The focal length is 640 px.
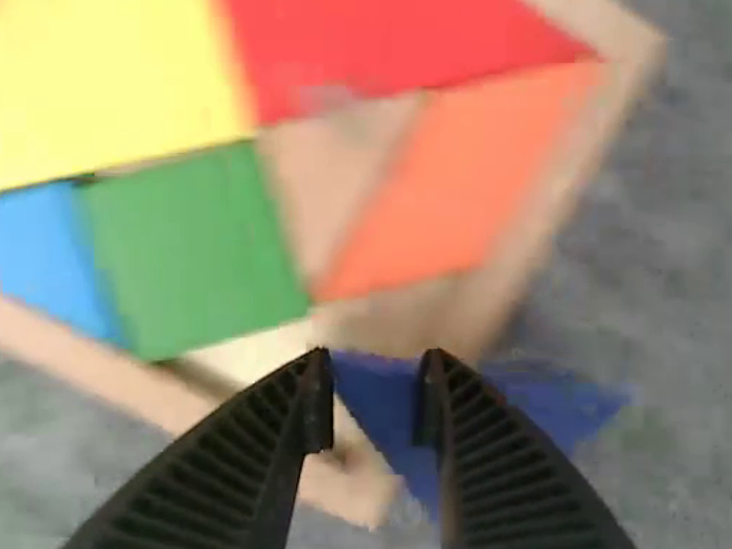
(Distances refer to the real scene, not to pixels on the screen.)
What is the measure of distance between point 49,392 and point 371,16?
0.331 feet

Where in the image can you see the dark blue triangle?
(541, 405)

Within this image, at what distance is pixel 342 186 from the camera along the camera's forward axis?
126 mm

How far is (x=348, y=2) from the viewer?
0.396ft

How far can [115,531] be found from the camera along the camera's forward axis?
81 mm

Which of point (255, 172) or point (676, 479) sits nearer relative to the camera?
point (255, 172)

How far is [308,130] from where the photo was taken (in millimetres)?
123

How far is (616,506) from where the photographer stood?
152 millimetres

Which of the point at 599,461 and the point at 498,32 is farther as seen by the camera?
the point at 599,461

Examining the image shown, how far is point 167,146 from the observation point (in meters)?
0.121

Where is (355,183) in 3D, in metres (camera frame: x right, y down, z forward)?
(-0.002, -0.018, 0.126)

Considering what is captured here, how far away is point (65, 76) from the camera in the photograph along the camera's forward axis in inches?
4.67

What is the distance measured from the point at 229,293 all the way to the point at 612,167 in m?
0.086

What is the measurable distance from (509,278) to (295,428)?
0.178ft

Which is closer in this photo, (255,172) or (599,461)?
(255,172)

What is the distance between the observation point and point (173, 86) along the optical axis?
0.394 feet

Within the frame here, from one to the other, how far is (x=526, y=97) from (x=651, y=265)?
4.9 centimetres

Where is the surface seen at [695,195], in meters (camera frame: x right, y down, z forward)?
(0.074, -0.018, 0.143)
